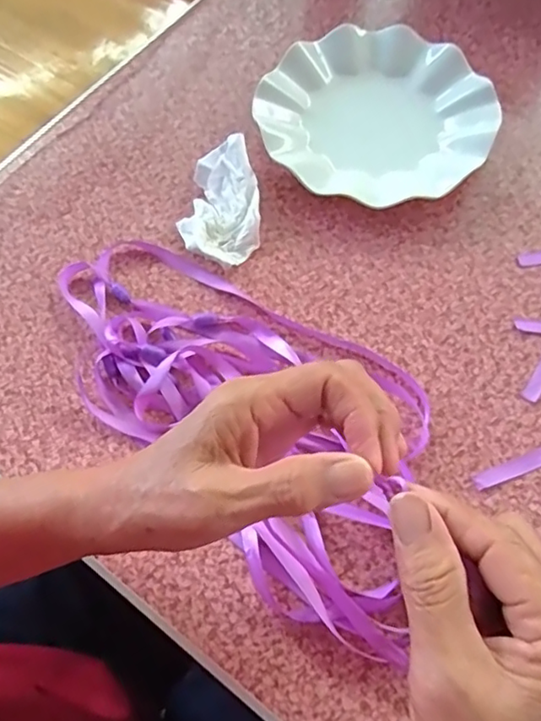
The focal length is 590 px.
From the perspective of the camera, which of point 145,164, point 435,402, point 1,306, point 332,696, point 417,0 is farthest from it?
point 417,0

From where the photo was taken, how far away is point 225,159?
438 millimetres

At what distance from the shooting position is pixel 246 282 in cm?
42.5

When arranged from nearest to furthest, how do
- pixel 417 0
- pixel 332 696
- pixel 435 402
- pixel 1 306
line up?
pixel 332 696
pixel 435 402
pixel 1 306
pixel 417 0

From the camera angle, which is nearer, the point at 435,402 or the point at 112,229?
the point at 435,402

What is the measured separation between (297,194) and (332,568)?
0.27 m

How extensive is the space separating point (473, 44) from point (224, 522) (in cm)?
48.3

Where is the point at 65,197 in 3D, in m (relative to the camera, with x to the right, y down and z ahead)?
(-0.161, -0.128, 0.459)

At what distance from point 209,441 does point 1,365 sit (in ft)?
0.75

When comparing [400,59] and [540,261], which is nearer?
[540,261]

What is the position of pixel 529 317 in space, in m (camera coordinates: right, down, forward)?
(0.182, -0.030, 0.409)

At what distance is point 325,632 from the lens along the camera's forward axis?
33.4 centimetres

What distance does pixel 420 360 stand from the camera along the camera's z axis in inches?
15.68

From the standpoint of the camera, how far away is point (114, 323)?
1.304ft

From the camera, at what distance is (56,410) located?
0.39 metres

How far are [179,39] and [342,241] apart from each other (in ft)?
0.84

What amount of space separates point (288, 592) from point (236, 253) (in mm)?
233

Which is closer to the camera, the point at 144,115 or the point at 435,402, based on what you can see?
the point at 435,402

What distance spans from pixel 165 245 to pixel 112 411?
133mm

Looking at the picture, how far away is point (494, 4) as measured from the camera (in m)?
0.53

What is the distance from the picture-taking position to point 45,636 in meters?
0.47

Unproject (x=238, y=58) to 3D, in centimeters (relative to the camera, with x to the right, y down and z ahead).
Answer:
(-2.9, -26.9, 51.5)

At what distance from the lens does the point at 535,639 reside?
20.1cm
